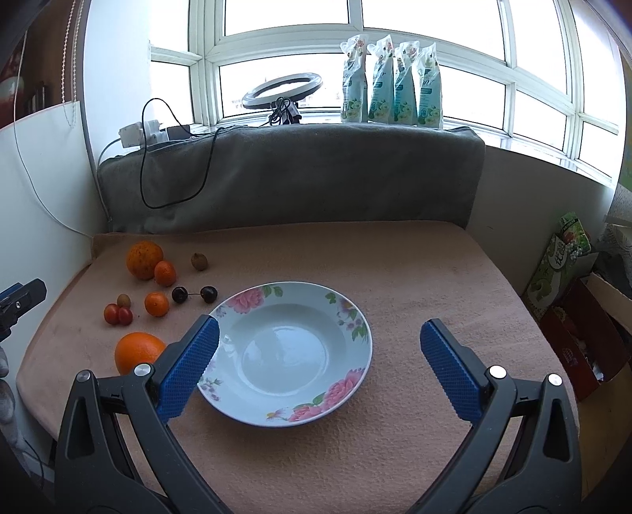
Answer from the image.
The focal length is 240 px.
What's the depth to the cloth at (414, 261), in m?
0.360
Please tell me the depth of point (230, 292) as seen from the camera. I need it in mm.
326
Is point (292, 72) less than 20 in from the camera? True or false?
false
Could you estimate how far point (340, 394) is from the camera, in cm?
17.2
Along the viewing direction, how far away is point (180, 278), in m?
0.351
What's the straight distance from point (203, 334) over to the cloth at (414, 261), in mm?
335
